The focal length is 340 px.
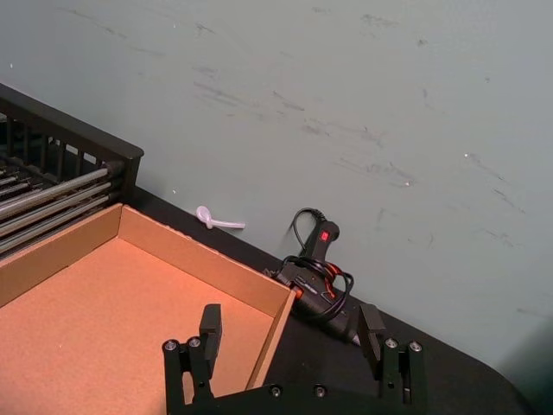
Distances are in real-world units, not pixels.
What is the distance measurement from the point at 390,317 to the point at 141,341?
0.285 metres

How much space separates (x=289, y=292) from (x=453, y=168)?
21.0cm

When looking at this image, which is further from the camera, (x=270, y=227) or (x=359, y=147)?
(x=270, y=227)

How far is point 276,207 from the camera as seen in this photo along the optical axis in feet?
1.391

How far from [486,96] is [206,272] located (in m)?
0.320

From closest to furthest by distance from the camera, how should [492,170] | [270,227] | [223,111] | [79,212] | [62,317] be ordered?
[62,317] < [79,212] < [492,170] < [223,111] < [270,227]

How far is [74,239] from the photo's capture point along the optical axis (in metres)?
0.296

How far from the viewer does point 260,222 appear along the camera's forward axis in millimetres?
438

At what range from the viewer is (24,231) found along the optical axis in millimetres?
259

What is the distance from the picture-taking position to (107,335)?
261mm

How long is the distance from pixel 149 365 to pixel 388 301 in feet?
0.941

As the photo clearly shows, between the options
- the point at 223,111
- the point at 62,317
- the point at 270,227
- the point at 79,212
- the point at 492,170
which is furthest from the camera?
the point at 270,227

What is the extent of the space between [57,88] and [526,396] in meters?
0.705

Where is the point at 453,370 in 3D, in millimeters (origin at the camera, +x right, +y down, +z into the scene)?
(191, 173, 369)

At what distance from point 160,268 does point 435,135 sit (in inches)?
12.21

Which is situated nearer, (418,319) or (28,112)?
(28,112)

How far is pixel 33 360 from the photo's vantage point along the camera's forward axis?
22.6 cm

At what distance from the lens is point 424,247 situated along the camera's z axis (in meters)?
0.384

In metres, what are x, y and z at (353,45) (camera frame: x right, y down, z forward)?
(0.075, -0.167, 0.337)

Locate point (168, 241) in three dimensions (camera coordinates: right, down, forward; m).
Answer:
(-0.112, 0.030, 0.346)

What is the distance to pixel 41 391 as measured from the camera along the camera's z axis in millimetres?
213

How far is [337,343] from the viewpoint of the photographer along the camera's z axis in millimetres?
341

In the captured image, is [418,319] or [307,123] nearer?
[307,123]
